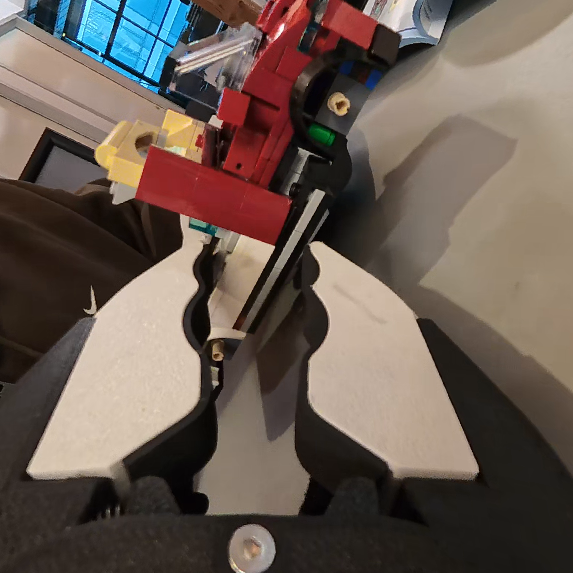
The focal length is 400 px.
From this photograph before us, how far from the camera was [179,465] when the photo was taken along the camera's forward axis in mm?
72

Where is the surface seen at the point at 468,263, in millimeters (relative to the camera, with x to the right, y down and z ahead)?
(70, -9, 161)

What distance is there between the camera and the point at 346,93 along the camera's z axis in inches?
4.87

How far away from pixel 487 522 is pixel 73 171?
0.859m

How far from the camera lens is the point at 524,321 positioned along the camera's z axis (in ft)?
0.439

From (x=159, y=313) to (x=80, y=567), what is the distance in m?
0.053

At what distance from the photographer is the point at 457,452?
2.68 inches

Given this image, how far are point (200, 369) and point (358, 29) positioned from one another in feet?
0.333

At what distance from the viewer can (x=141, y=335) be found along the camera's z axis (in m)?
0.087

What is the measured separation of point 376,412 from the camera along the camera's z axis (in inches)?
2.89

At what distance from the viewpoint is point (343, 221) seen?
25.4 cm

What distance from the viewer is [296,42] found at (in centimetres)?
11.1

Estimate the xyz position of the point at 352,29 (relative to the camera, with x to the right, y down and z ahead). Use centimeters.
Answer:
(1.8, -7.2, 11.2)

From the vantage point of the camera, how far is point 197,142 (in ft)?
0.488

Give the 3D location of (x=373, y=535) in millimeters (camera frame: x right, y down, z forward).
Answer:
(11, 32, 53)
